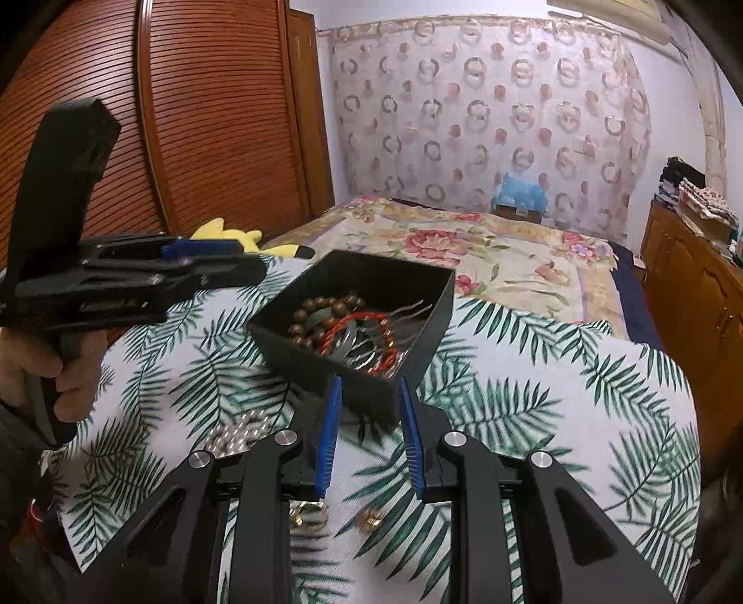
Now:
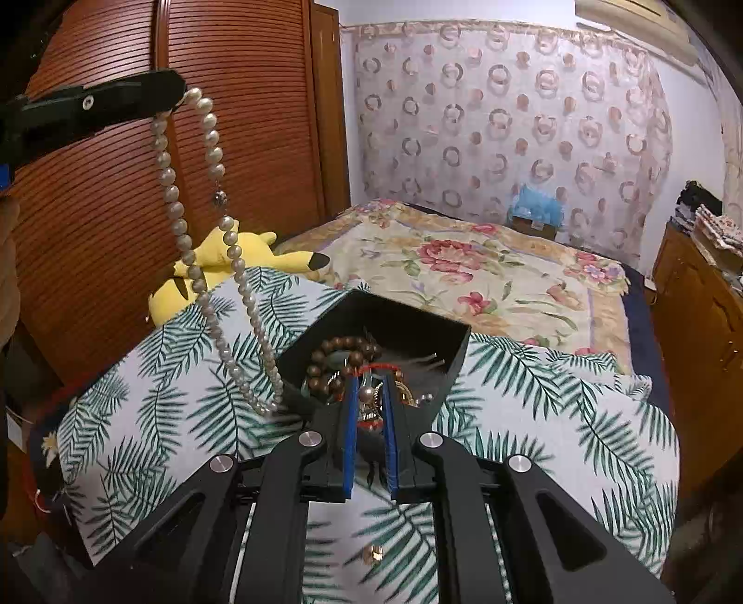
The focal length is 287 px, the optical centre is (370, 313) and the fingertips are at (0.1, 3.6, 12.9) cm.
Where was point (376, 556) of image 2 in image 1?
[373, 522]
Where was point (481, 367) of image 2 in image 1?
[471, 319]
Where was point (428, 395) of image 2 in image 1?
[414, 335]
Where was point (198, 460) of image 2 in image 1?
[179, 436]
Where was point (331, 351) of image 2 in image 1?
[315, 309]
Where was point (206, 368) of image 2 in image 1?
[190, 344]
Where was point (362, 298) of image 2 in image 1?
[344, 256]
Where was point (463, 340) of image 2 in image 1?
[447, 283]
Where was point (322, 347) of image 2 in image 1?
[304, 306]
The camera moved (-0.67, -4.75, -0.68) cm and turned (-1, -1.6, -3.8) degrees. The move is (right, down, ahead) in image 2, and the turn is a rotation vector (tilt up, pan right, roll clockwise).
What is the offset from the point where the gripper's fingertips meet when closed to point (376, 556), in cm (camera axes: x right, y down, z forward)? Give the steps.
Match in image 1: (373, 522)
Lens distortion: too large to triangulate
Estimated depth ~ 14.6 cm
Right of the camera ~ 0.4 cm
Down from the camera ~ 16.8 cm
Offset = (right, down, depth) - fingertips = (0.4, 16.8, 14.6) - (0.1, 3.6, 12.9) = (0.3, 13.2, 1.7) cm
Between the fingers? no
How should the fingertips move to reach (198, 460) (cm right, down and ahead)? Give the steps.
Match in image 1: (179, 436)
Lens distortion: too large to triangulate
Estimated depth ~ 20.5 cm
Right of the camera ~ -15.9 cm
Down from the camera ~ 13.6 cm
Offset = (right, down, depth) - fingertips = (-15.9, 13.6, 20.5) - (0.1, 3.6, 12.9) = (-16.0, 10.0, 7.6) cm
Between the fingers? no
